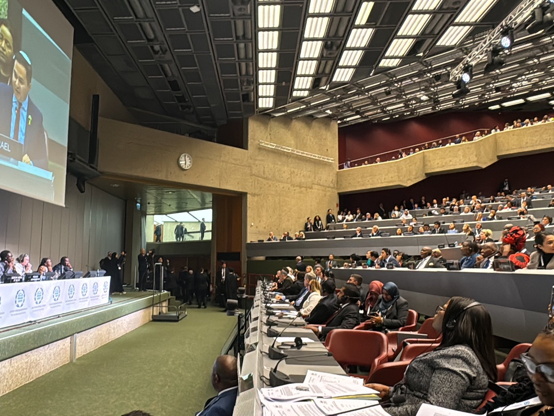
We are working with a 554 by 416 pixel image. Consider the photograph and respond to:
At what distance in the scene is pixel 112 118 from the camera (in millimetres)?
13032

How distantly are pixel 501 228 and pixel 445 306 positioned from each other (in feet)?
26.9

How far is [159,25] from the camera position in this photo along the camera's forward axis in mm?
9102

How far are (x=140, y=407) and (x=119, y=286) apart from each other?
8.39 m

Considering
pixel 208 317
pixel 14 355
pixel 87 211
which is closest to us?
pixel 14 355

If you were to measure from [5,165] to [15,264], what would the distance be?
75.7 inches

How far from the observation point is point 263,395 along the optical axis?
1565 millimetres

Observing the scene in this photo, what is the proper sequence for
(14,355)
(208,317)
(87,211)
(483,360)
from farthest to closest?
(87,211), (208,317), (14,355), (483,360)

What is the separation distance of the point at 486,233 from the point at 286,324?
419 centimetres

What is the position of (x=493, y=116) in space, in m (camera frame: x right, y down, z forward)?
(10.12, -4.30, 19.62)

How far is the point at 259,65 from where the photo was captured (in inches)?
454

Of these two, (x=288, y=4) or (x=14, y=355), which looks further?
(x=288, y=4)

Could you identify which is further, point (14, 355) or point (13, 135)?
point (13, 135)

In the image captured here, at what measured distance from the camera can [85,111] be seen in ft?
35.6

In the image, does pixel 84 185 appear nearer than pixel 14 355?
No

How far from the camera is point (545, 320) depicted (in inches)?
111

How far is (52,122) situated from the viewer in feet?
23.1

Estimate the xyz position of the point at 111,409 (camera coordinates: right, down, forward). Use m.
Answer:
(-1.45, 1.77, 3.68)

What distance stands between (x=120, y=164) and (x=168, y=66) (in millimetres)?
3071

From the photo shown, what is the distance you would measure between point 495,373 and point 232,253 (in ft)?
46.3

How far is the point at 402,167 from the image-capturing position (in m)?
17.2

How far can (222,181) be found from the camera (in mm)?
14539

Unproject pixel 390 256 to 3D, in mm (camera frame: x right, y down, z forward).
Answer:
(2158, 917, 7957)
